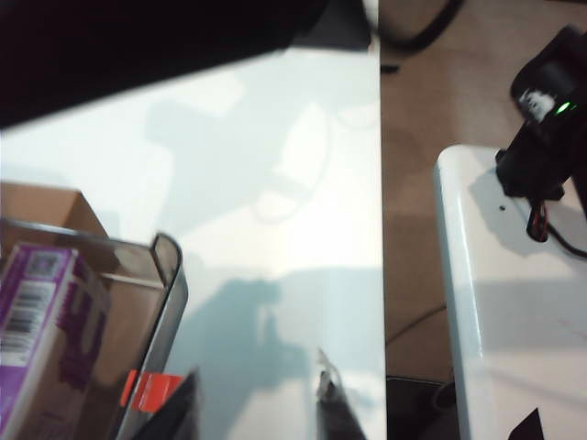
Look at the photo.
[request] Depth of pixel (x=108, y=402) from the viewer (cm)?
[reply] 27.1
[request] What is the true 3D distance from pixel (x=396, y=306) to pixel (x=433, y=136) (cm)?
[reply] 71.5
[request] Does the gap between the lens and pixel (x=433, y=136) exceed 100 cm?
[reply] Yes.
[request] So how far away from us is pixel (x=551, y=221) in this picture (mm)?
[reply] 381
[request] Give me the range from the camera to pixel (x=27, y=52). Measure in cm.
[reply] 8.9
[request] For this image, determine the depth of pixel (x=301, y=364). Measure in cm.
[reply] 30.2
